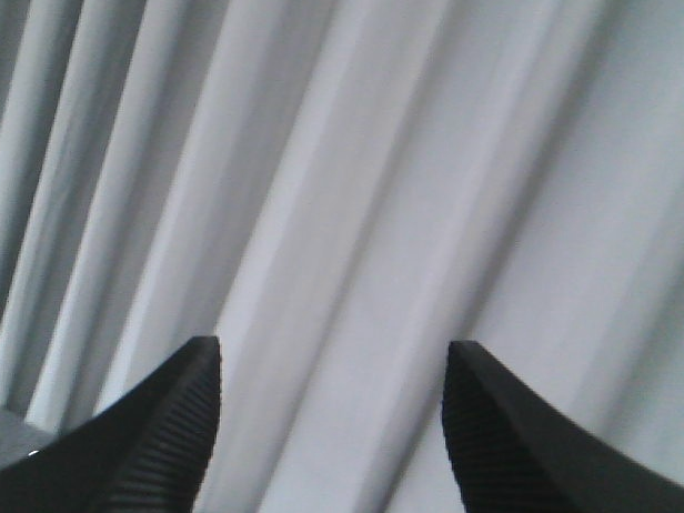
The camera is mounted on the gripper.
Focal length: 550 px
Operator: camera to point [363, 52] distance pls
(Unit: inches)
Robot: 21.8 in
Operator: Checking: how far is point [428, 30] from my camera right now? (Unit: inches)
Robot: 21.8 in
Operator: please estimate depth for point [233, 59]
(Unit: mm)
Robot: 584 mm
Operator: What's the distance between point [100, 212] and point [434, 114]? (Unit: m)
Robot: 0.399 m
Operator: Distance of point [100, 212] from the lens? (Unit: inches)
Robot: 25.3 in
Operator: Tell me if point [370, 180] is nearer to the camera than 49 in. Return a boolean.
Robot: true
